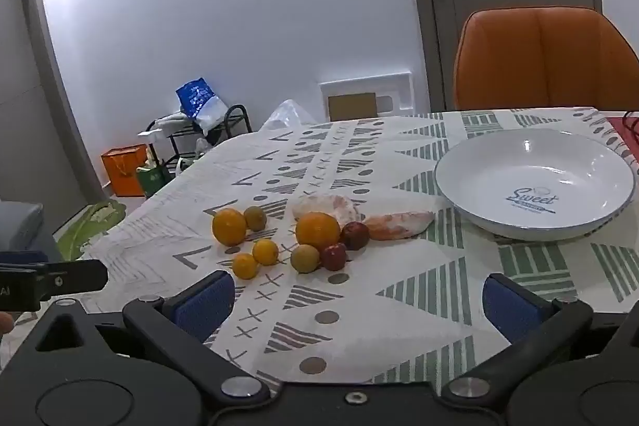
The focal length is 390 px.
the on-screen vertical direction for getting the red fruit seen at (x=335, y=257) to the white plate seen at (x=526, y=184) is up
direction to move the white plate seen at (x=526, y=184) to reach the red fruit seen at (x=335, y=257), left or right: left
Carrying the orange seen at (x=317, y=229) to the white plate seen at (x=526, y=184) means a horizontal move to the right in the frame.
